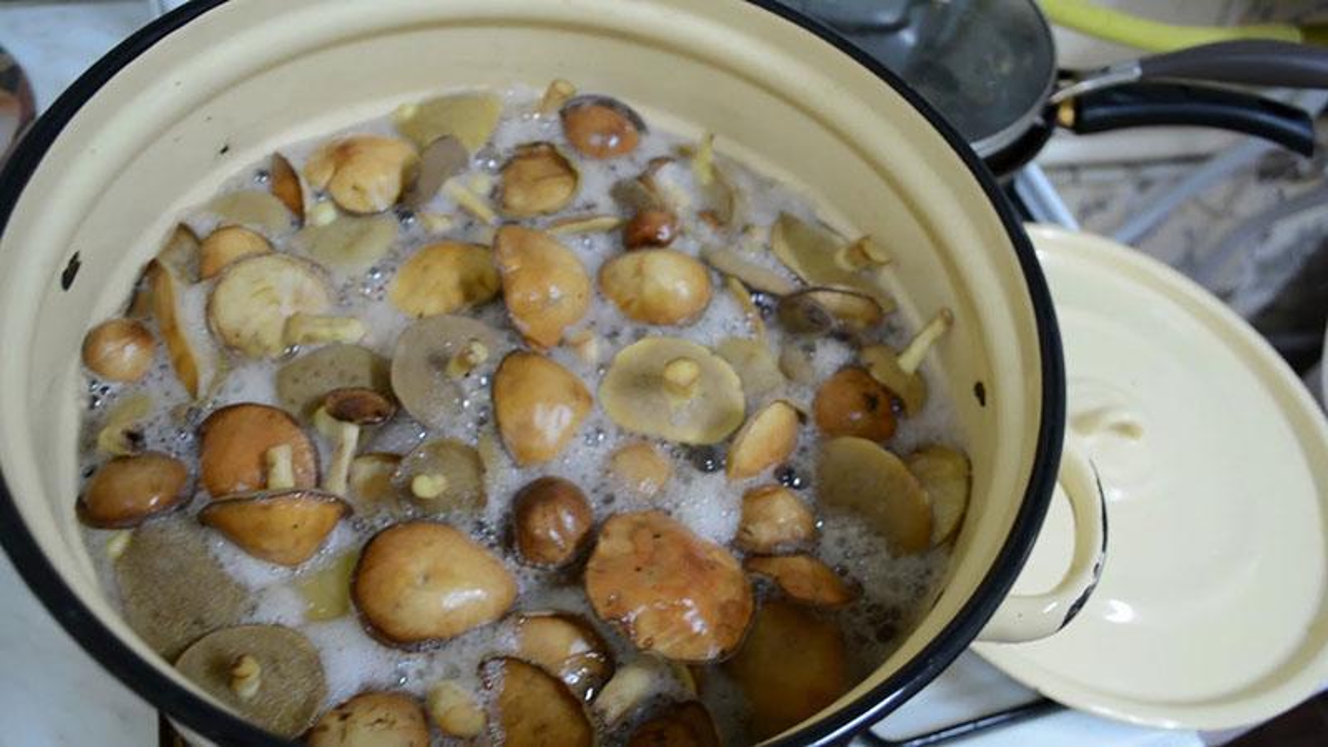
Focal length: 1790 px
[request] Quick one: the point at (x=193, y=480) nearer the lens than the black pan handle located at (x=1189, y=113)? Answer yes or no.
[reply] yes
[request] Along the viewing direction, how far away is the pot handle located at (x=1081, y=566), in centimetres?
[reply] 64.2
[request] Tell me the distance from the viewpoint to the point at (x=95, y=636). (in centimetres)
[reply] 55.0
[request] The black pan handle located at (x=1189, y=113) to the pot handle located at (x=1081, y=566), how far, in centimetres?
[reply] 34.1
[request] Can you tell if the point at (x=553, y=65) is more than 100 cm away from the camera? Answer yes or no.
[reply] no
